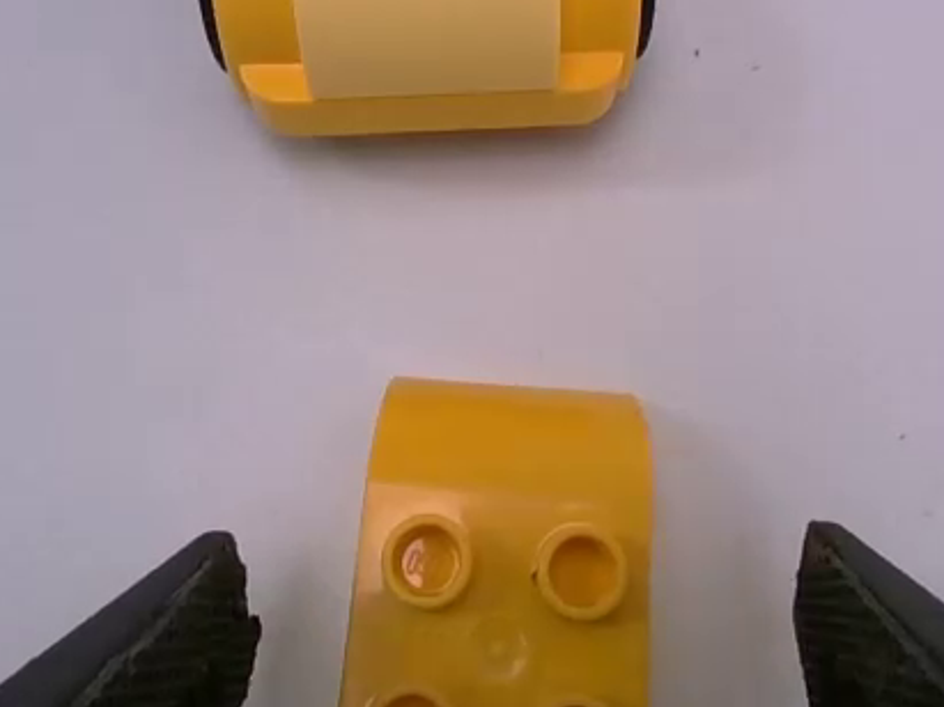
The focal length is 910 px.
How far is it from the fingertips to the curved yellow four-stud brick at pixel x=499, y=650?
The curved yellow four-stud brick at pixel x=499, y=650 lies roughly 0.7 cm from the fingertips.
